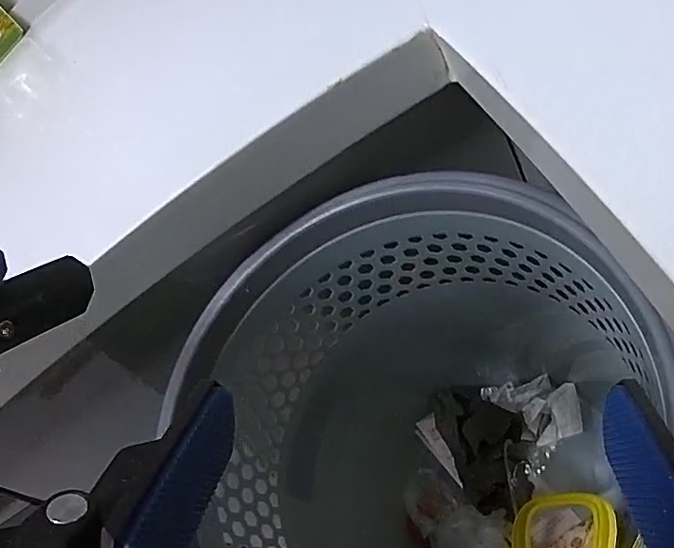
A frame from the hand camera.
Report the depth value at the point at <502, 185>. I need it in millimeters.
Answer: 258 millimetres
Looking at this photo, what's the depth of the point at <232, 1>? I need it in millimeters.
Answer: 357 millimetres
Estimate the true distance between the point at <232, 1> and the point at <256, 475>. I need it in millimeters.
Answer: 304 millimetres
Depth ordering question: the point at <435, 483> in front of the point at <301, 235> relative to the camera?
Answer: Nope
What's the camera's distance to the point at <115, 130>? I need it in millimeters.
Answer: 341 millimetres
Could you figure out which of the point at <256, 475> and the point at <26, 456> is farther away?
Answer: The point at <26, 456>
